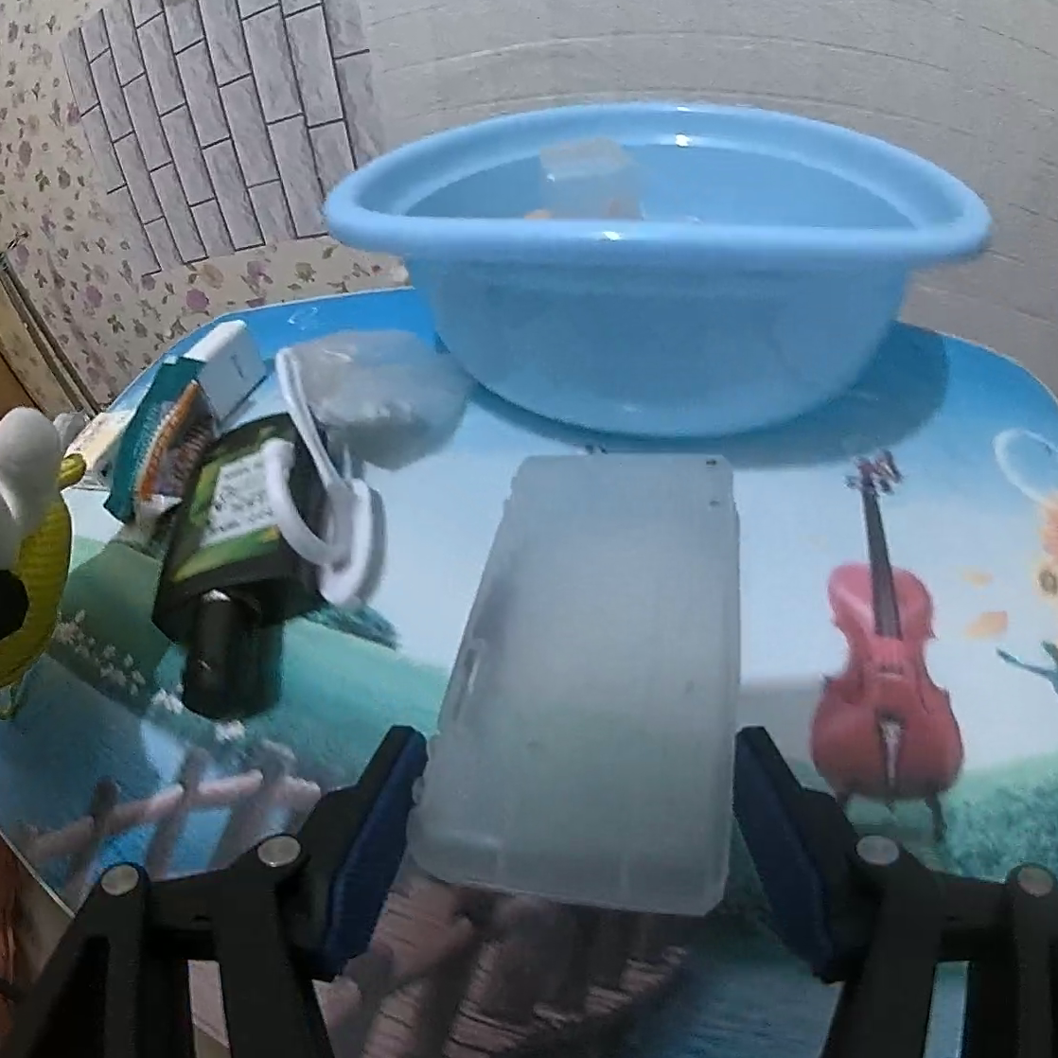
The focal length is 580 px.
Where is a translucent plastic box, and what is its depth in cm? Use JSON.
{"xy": [587, 723], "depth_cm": 11.4}
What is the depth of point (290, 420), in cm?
19.5
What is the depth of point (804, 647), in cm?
15.0
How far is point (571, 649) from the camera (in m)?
0.12
